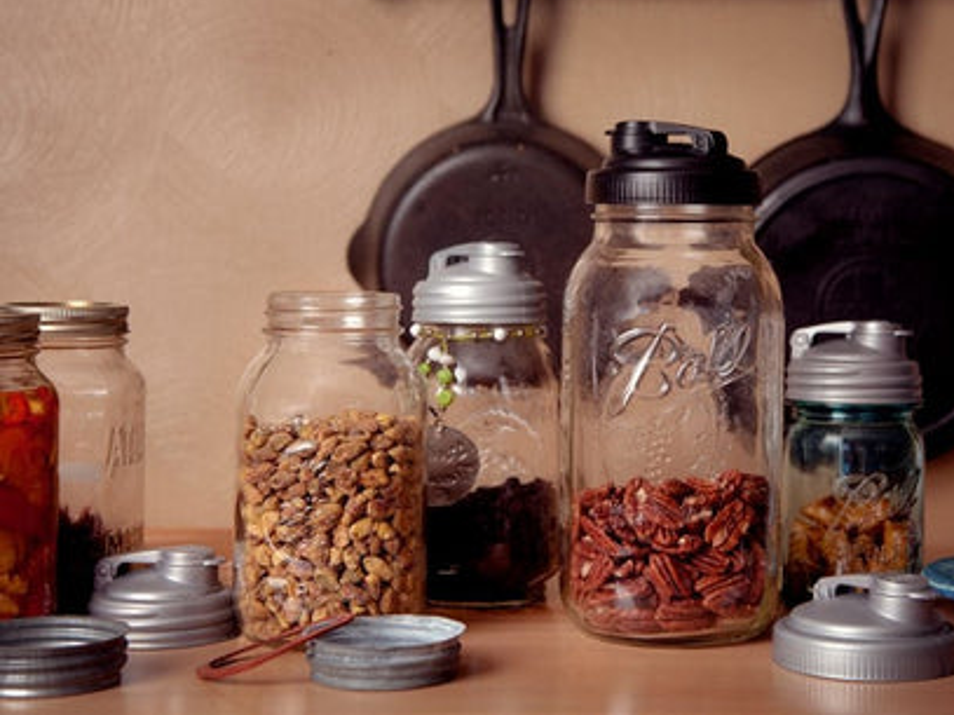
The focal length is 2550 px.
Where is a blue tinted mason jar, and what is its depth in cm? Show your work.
Pixel: (852, 455)
Edges: (845, 573), (856, 322)
Size in the image = √((856 − 845)² + (573 − 322)²) = 251 px
Actual size ≈ 15.4 cm
Distance = focal length × actual size / size in the image = 2550 × 15.4 / 251 = 156.5 cm
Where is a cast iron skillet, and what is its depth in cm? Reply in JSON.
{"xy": [901, 240], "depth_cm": 186.1}
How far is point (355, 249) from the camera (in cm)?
186.9
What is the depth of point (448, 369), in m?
1.60
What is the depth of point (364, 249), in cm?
186.9
